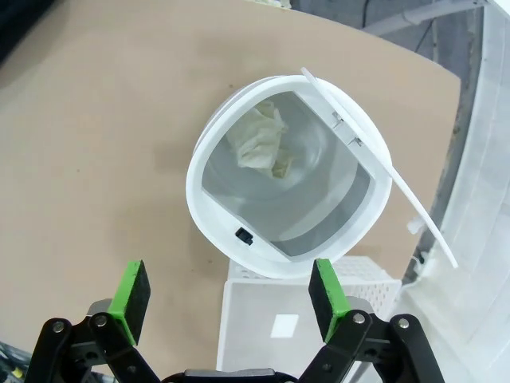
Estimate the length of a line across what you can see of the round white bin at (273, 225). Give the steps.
Actual size ≈ 13.3 cm
Edges: (209, 239), (381, 136)
Size in pixels = sqrt((381 - 209)^2 + (239 - 136)^2) = 200 px
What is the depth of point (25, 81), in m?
0.242
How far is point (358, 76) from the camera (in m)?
0.293
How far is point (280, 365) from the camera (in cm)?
44.4
